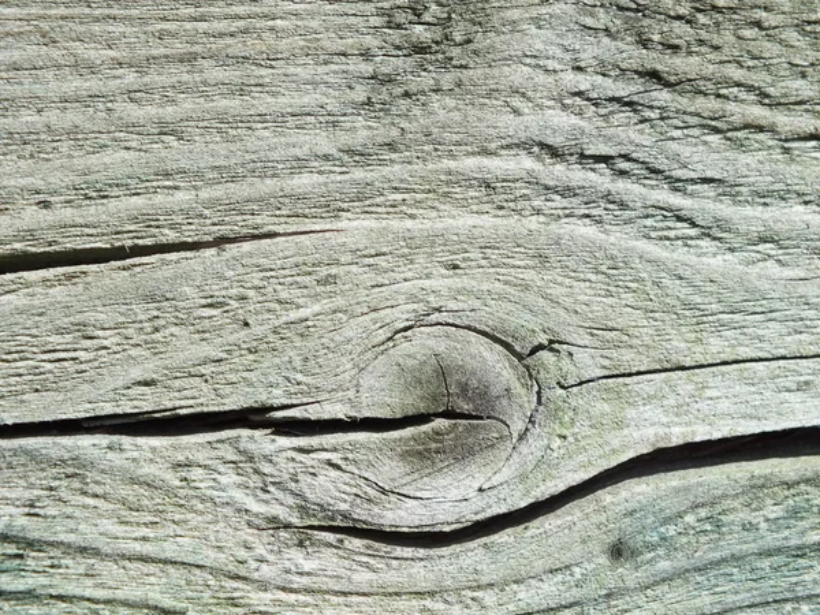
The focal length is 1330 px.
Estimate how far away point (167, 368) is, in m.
0.183
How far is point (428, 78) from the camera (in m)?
0.187
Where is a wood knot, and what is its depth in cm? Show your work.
Pixel: (453, 407)
Edges: (406, 494), (481, 334)
Apparent size = sqrt((481 - 406)^2 + (494 - 334)^2) = 177 px
True size: about 2.5 cm
Distance = focal length * true size / apparent size = 1330 * 2.5 / 177 = 18.8 cm
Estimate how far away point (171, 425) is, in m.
0.185
